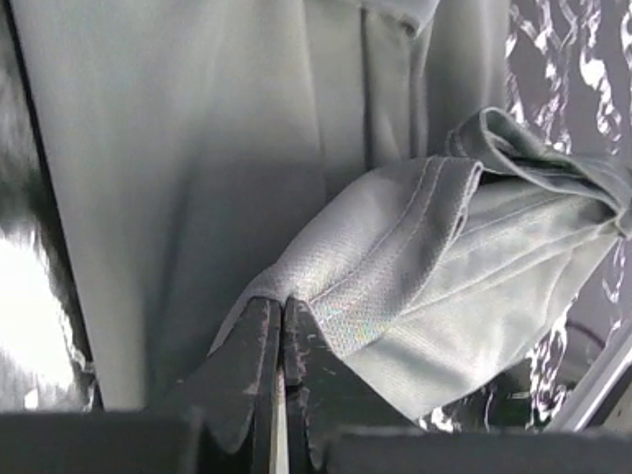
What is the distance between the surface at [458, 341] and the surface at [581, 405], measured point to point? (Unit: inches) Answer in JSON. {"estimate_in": 12.2}
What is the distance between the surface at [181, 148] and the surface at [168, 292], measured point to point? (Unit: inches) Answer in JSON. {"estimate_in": 1.9}
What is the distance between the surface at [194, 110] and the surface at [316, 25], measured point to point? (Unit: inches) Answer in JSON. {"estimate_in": 2.4}
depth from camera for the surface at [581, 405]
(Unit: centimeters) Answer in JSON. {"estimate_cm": 51.6}
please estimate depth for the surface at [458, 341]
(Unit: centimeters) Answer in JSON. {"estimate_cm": 26.4}
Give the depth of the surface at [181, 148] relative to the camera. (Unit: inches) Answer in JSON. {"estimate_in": 8.2}
